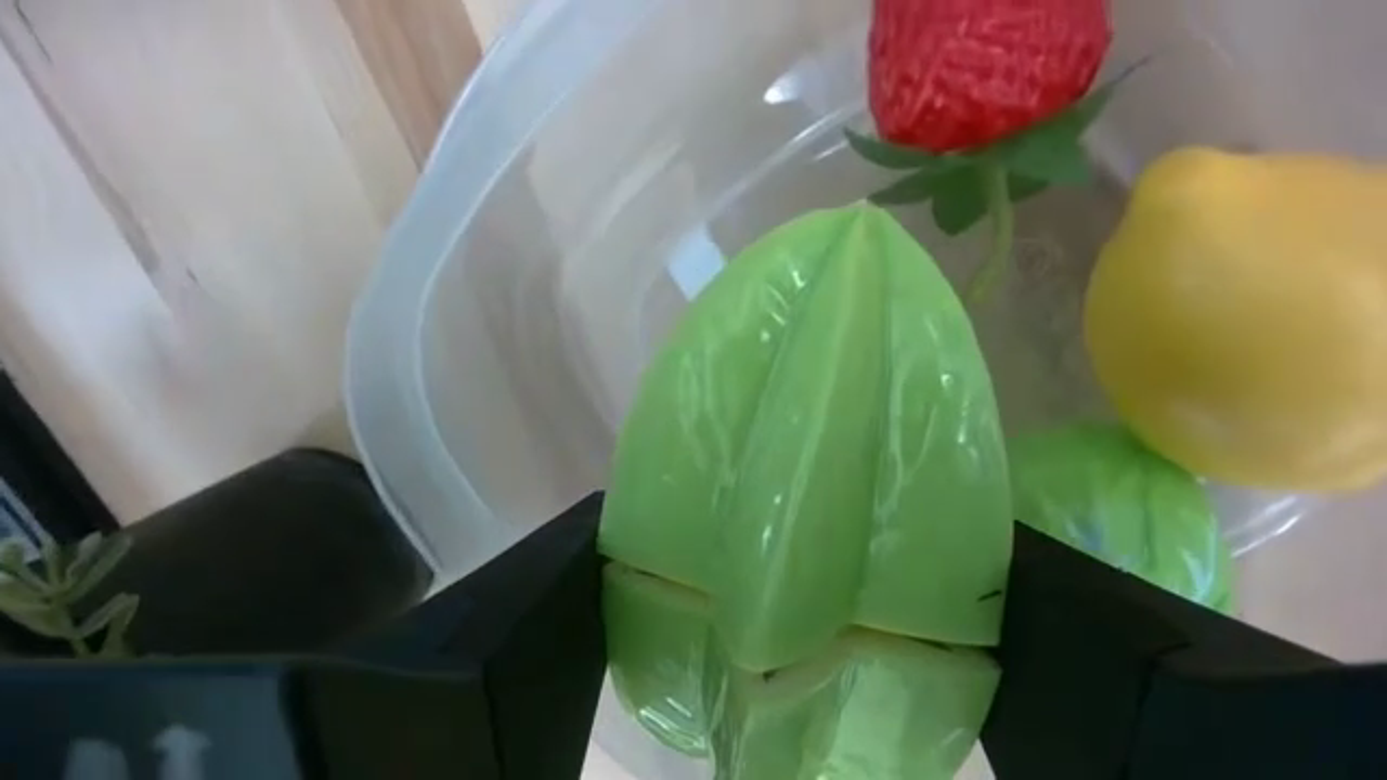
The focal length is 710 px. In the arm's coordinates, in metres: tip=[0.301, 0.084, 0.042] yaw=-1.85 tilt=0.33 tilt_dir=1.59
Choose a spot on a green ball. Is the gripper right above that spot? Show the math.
Green ball: pixel (1099, 495)
Spot straight below the gripper: (765, 519)
Gap right in the picture ≈ 0.048 m
Gap up in the picture ≈ 0.006 m
Picture right, in the arm's axes = (cos(yaw), sin(yaw)) = (cos(-1.85), sin(-1.85)) = (-0.276, -0.961)
Picture up, in the arm's axes = (-sin(yaw), cos(yaw)) = (0.961, -0.276)
Move = gap right × picture right + gap up × picture up = 0.048 × (-0.276, -0.961) + 0.006 × (0.961, -0.276) = (-0.007, -0.048) m
Goal = tip + move = (0.301, 0.084) + (-0.007, -0.048) = (0.294, 0.036) m
Distance to move = √((-0.007)² + (-0.048)²) = 0.049 m
Lined up (within 0.02 m)? 0.049 ≥ 0.02, so no
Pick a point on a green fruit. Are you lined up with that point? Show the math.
Green fruit: pixel (807, 538)
Spot straight below the gripper: (765, 519)
Gap right in the picture ≈ 0.010 m
Gap up in the picture ≈ 0.019 m, after correcting for the viewing angle (in raw pixels, the point is below the landing spot)
Picture right, in the arm's axes = (cos(yaw), sin(yaw)) = (cos(-1.85), sin(-1.85)) = (-0.276, -0.961)
Picture up, in the arm's axes = (-sin(yaw), cos(yaw)) = (0.961, -0.276)
Move = gap right × picture right + gap up × picture up = 0.010 × (-0.276, -0.961) + 0.019 × (0.961, -0.276) = (0.015, -0.015) m
Goal = tip + move = (0.301, 0.084) + (0.015, -0.015) = (0.316, 0.069) m
Distance to move = √(0.015² + (-0.015)²) = 0.021 m
Lined up (within 0.02 m)? 0.021 ≥ 0.02, so no
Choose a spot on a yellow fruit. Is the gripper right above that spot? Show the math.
Yellow fruit: pixel (1236, 310)
Spot straight below the gripper: (765, 519)
Gap right in the picture ≈ 0.055 m
Gap up in the picture ≈ 0.038 m
Picture right, in the arm's axes = (cos(yaw), sin(yaw)) = (cos(-1.85), sin(-1.85)) = (-0.276, -0.961)
Picture up, in the arm's axes = (-sin(yaw), cos(yaw)) = (0.961, -0.276)
Move = gap right × picture right + gap up × picture up = 0.055 × (-0.276, -0.961) + 0.038 × (0.961, -0.276) = (0.021, -0.063) m
Goal = tip + move = (0.301, 0.084) + (0.021, -0.063) = (0.322, 0.021) m
Distance to move = √(0.021² + (-0.063)²) = 0.066 m
Lined up (within 0.02 m)? 0.066 ≥ 0.02, so no
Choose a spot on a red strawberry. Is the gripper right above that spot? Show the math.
Red strawberry: pixel (984, 63)
Spot straight below the gripper: (765, 519)
Gap right in the picture ≈ 0.022 m
Gap up in the picture ≈ 0.065 m
Picture right, in the arm's axes = (cos(yaw), sin(yaw)) = (cos(-1.85), sin(-1.85)) = (-0.276, -0.961)
Picture up, in the arm's axes = (-sin(yaw), cos(yaw)) = (0.961, -0.276)
Move = gap right × picture right + gap up × picture up = 0.022 × (-0.276, -0.961) + 0.065 × (0.961, -0.276) = (0.056, -0.039) m
Goal = tip + move = (0.301, 0.084) + (0.056, -0.039) = (0.357, 0.045) m
Distance to move = √(0.056² + (-0.039)²) = 0.068 m
Lined up (within 0.02 m)? 0.068 ≥ 0.02, so no
